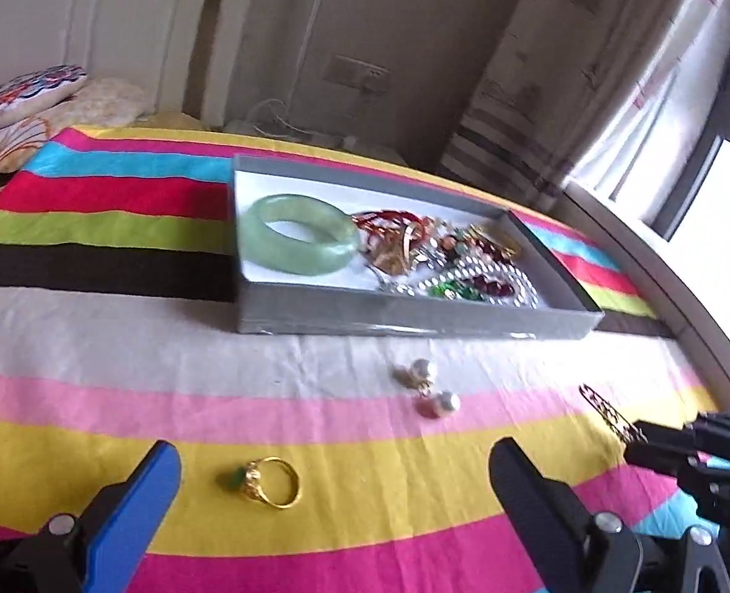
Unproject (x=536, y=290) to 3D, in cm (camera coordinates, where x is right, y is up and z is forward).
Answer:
(16.4, 0.9, 33.9)

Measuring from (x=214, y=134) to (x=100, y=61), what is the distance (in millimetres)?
790

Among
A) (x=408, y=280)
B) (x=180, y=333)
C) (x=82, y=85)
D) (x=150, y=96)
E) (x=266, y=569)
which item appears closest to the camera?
(x=266, y=569)

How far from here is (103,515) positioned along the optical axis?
0.060 meters

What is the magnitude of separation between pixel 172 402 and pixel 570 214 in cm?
79.2

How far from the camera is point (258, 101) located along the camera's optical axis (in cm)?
96.8

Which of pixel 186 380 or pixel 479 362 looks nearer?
pixel 186 380

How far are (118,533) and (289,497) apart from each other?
0.075m

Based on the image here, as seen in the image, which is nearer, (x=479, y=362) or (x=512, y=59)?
(x=479, y=362)

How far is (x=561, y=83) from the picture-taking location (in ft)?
2.388

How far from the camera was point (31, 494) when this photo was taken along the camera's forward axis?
0.085 m

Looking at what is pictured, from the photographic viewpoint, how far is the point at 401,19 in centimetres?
88.6

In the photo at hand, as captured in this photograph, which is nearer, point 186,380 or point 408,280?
point 186,380

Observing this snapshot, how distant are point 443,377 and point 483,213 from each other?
0.812 ft

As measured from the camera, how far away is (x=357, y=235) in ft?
0.832

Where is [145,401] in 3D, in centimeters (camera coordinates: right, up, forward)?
(-9.1, -4.2, 13.5)

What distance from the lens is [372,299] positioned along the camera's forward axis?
188 mm

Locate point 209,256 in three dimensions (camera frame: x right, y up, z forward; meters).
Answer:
(-0.095, 0.026, 0.222)

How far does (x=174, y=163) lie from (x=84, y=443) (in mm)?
284

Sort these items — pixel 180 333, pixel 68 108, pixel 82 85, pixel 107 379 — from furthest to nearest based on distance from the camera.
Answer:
1. pixel 82 85
2. pixel 68 108
3. pixel 180 333
4. pixel 107 379

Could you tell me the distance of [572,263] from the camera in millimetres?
453

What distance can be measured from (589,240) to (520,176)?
0.992 feet

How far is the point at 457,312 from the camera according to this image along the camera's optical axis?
0.706ft
